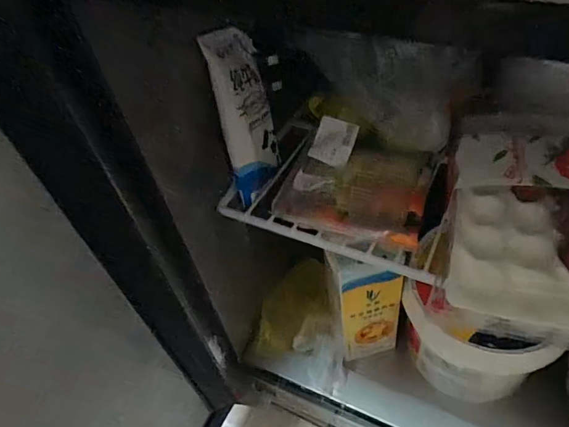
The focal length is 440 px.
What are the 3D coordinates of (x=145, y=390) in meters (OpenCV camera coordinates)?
(-0.119, 0.152, 0.386)

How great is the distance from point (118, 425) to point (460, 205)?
0.329 m

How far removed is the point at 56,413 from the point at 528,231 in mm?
353

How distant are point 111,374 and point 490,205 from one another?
32.2cm

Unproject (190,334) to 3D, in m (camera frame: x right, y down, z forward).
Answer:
(-0.094, 0.122, 0.447)

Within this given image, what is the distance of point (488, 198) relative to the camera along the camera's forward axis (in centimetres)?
35.3

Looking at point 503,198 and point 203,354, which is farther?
point 203,354

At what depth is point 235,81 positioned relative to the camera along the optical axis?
381 millimetres

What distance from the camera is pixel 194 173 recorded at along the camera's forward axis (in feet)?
1.314

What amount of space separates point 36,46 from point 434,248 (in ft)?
1.026

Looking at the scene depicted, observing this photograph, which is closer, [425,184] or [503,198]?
[503,198]

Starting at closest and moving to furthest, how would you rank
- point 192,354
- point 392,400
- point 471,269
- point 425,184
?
point 471,269, point 425,184, point 192,354, point 392,400

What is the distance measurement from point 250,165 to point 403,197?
0.478 feet

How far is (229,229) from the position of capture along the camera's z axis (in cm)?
46.7

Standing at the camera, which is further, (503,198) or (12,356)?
(503,198)

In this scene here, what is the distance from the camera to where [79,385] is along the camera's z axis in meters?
0.297

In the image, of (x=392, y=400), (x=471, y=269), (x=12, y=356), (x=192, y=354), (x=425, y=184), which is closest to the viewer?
(x=12, y=356)

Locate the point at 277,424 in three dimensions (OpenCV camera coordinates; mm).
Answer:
(-11, 343, 714)

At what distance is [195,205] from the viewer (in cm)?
41.0

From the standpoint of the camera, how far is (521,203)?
13.62 inches

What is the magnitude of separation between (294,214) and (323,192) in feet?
0.106

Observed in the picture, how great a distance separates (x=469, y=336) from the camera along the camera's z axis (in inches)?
16.57

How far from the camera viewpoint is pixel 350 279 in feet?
1.427
